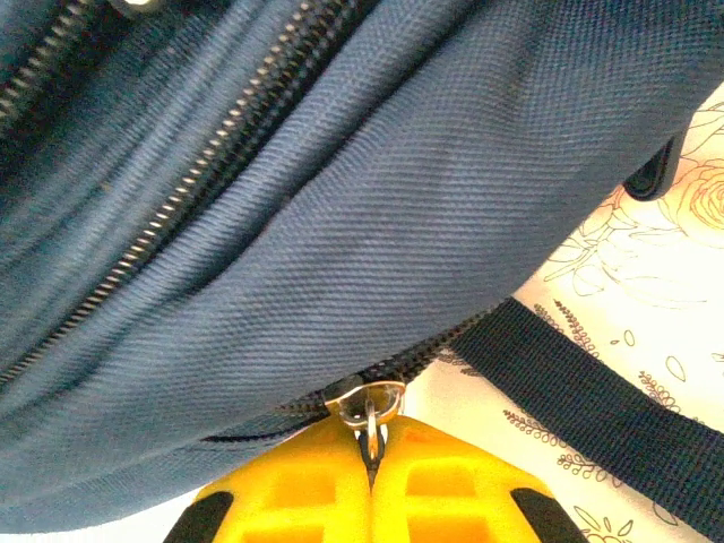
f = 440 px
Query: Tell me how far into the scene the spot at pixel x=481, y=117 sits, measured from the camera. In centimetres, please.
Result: 5
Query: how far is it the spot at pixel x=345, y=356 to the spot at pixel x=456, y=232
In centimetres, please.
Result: 2
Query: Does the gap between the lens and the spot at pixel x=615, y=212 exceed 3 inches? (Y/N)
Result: Y
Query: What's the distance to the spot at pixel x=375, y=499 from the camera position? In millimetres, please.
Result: 62
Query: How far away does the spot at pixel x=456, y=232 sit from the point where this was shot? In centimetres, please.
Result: 6
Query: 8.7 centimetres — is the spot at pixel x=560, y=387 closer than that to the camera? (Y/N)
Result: N
